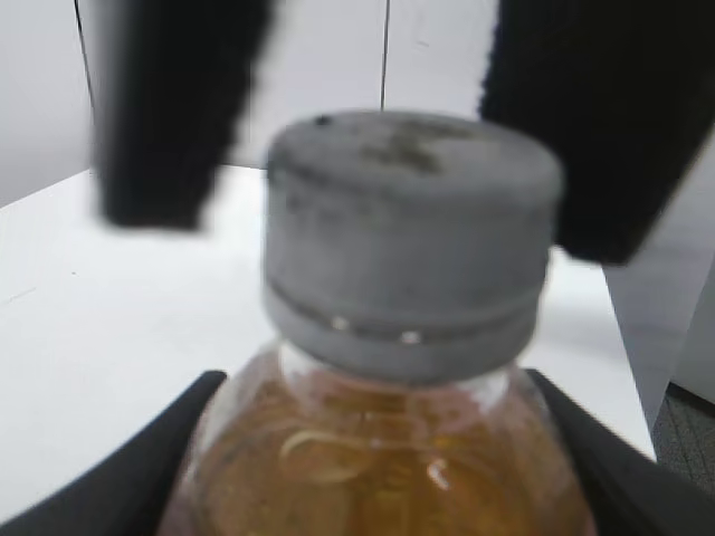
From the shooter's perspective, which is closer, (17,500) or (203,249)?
(17,500)

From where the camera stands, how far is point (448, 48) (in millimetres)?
601

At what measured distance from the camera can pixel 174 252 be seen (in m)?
0.479

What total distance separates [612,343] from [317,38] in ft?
1.444

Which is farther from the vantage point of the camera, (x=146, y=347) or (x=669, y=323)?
(x=669, y=323)

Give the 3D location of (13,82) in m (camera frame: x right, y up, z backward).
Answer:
(-0.358, 0.175, -0.578)

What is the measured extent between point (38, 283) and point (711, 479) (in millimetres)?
1265

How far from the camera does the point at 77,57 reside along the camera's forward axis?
63.4 centimetres

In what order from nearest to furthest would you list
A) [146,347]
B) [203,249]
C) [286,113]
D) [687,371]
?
[146,347] → [203,249] → [286,113] → [687,371]

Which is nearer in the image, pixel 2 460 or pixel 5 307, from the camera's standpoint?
pixel 2 460

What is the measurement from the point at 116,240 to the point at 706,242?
61.4 cm

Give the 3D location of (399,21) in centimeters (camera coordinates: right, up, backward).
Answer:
(4.6, 24.9, -60.3)

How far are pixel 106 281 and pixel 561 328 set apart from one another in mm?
345

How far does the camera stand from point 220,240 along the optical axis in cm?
50.3

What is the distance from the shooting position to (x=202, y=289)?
0.427 m

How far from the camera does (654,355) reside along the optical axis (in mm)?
692

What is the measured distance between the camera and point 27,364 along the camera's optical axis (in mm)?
339

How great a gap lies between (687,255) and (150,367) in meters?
0.579

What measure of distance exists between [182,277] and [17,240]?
168mm

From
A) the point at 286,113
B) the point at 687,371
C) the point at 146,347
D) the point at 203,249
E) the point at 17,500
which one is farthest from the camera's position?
the point at 687,371

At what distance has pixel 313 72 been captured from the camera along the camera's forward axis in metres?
0.633

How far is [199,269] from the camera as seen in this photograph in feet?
1.492

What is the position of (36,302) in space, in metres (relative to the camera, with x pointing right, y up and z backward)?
(-0.232, -0.038, -0.401)
